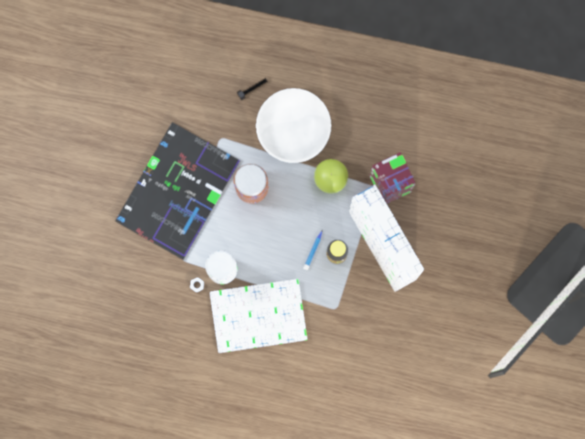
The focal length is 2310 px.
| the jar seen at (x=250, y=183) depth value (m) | 4.7 |
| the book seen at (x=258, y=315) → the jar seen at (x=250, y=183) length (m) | 0.3 |
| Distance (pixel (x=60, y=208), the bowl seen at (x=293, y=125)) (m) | 0.5 |
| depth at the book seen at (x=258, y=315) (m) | 4.8 |
